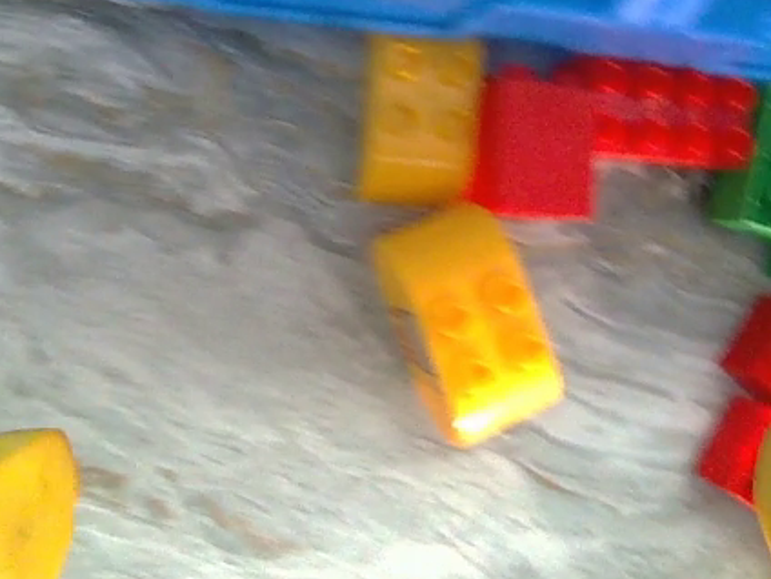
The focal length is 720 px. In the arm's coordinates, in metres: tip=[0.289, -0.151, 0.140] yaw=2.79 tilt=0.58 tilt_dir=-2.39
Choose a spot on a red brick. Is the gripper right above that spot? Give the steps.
Red brick: pixel (535, 142)
Going straight down, the gripper lands at: (292, 342)
Gap right in the picture ≈ 0.064 m
Gap up in the picture ≈ 0.058 m
Picture right, in the arm's axes = (cos(yaw), sin(yaw)) = (cos(2.79), sin(2.79)) = (-0.939, 0.344)
Picture up, in the arm's axes = (-sin(yaw), cos(yaw)) = (-0.344, -0.939)
Move = gap right × picture right + gap up × picture up = 0.064 × (-0.939, 0.344) + 0.058 × (-0.344, -0.939) = (-0.080, -0.032) m
New position = tip + move = (0.289, -0.151) + (-0.080, -0.032) = (0.209, -0.183) m
Distance to move = √((-0.080)² + (-0.032)²) = 0.086 m
Lined up (within 0.02 m)? 0.086 ≥ 0.02, so no
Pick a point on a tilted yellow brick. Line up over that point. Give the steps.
Tilted yellow brick: pixel (468, 325)
Going straight down, the gripper lands at: (292, 342)
Gap right in the picture ≈ 0.041 m
Gap up in the picture ≈ 0.008 m
Picture right, in the arm's axes = (cos(yaw), sin(yaw)) = (cos(2.79), sin(2.79)) = (-0.939, 0.344)
Picture up, in the arm's axes = (-sin(yaw), cos(yaw)) = (-0.344, -0.939)
Move = gap right × picture right + gap up × picture up = 0.041 × (-0.939, 0.344) + 0.008 × (-0.344, -0.939) = (-0.041, 0.007) m
New position = tip + move = (0.289, -0.151) + (-0.041, 0.007) = (0.248, -0.144) m
Distance to move = √((-0.041)² + 0.007²) = 0.042 m
Lined up before the move (within 0.02 m)? 0.042 ≥ 0.02, so no
